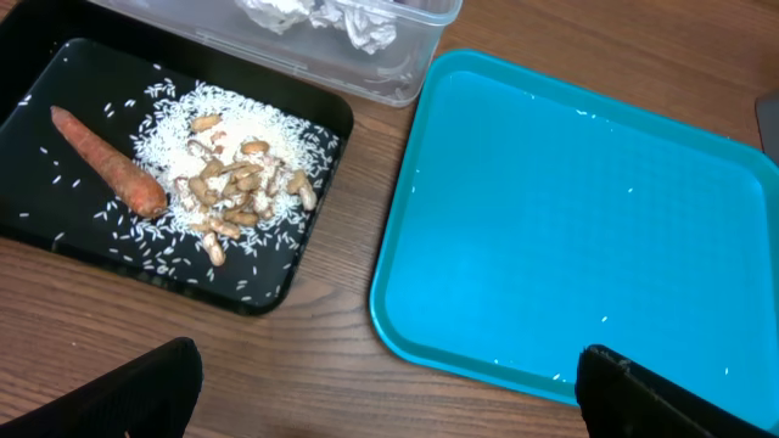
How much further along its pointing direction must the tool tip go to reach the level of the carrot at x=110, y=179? Roughly 0.198 m.
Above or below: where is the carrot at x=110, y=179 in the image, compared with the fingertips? The carrot at x=110, y=179 appears above the fingertips in the image.
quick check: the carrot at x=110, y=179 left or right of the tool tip Hmm, left.
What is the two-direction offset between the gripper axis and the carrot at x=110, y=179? Shift 0.204 m left and 0.027 m down.
